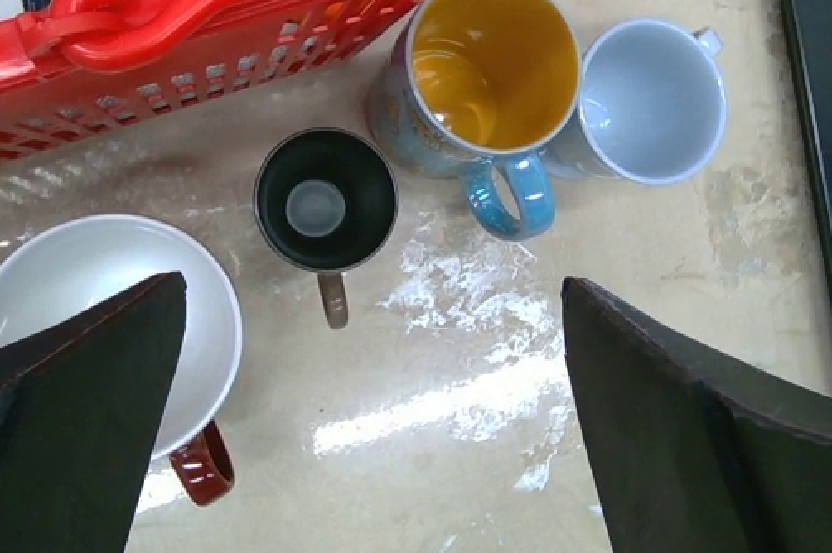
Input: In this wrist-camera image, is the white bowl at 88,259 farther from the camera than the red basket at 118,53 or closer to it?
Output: Farther
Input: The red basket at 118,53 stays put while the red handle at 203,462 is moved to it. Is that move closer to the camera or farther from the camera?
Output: Closer
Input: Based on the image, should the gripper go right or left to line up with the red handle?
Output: Left
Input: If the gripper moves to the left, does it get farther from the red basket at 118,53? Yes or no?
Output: No
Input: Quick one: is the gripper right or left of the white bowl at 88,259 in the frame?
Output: Right
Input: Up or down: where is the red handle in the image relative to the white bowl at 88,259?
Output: Down
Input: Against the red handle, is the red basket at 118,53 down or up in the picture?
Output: Up
